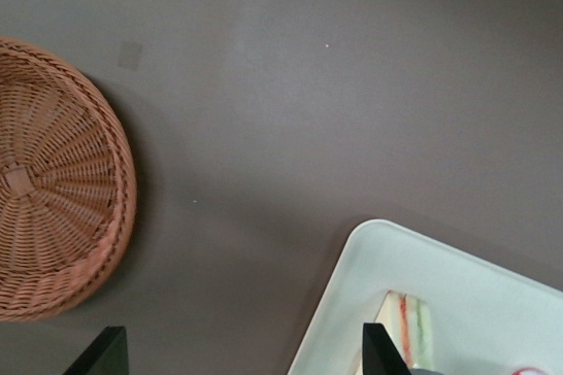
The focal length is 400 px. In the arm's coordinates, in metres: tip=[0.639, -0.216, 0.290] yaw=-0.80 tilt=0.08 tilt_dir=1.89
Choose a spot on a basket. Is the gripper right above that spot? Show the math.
Basket: pixel (38, 182)
Where the gripper would land: (278, 197)
Offset right in the picture: about -0.271 m
Offset up in the picture: about 0.019 m
Picture right, in the arm's axes = (cos(yaw), sin(yaw)) = (cos(-0.80), sin(-0.80)) = (0.697, -0.717)
Picture up, in the arm's axes = (-sin(yaw), cos(yaw)) = (0.717, 0.697)
Move = offset right * picture right + offset up * picture up = -0.271 * (0.697, -0.717) + 0.019 * (0.717, 0.697) = (-0.175, 0.208) m
Target = tip + move = (0.639, -0.216) + (-0.175, 0.208) = (0.464, -0.008) m
Distance to move = sqrt((-0.175)^2 + 0.208^2) = 0.272 m
Lined up (within 0.02 m)? 0.272 >= 0.02, so no
